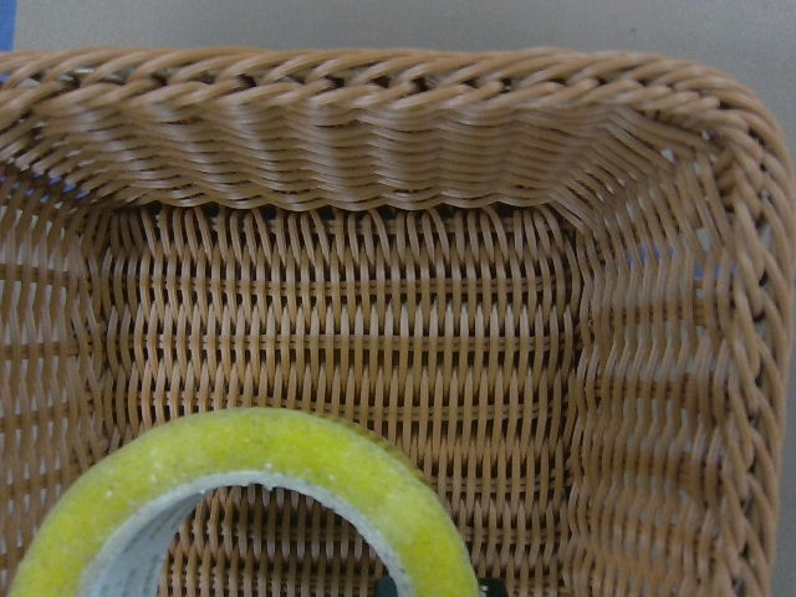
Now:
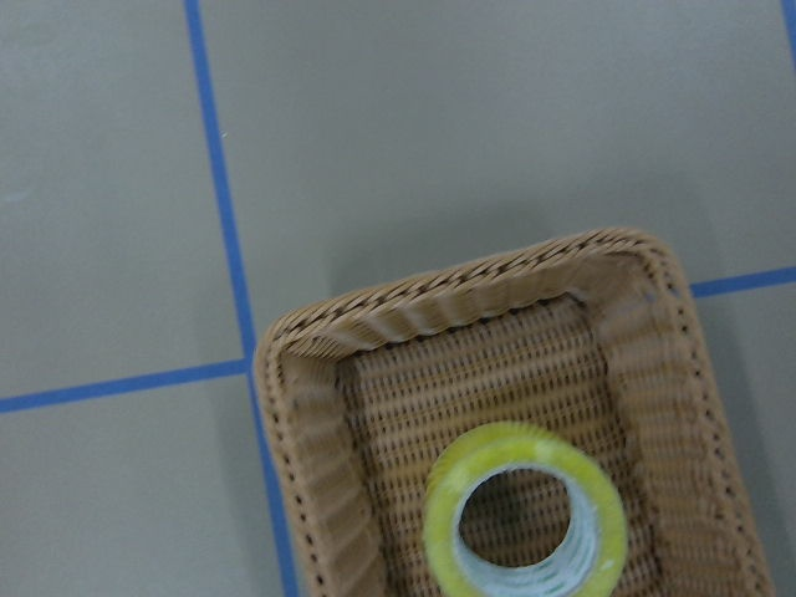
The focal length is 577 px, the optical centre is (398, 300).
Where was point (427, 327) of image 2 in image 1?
[281, 190]
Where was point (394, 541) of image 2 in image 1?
hidden
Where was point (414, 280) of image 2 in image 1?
[242, 54]
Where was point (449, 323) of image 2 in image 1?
[326, 198]
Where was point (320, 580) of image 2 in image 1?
out of view
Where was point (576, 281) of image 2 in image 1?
[575, 179]
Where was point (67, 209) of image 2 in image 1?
out of view
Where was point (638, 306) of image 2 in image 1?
[675, 255]
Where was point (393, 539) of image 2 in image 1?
hidden
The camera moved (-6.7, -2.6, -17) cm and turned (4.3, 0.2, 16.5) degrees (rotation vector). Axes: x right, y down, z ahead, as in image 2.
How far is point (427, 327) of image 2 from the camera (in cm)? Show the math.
Same point in image 1: (281, 190)
Lens distortion: small
Corrected for the turn = (281, 190) rotated by (-4.3, -0.2, -16.5) degrees = (260, 271)
Shift in x = 260 - 427 = -167 px
Pixels from centre = 260 - 398 = -138 px
Depth = (focal length · move right - pixels from centre · move ahead) / shift = (577 · (-6.7) - (-138) · (-17)) / (-167) = (-3865.9 - 2346) / (-167) = -6211.9 / (-167) = 37.2 cm
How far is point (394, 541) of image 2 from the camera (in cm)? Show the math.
Same point in image 1: hidden, so can't triangulate
Depth by eye ≈ 37.4 cm
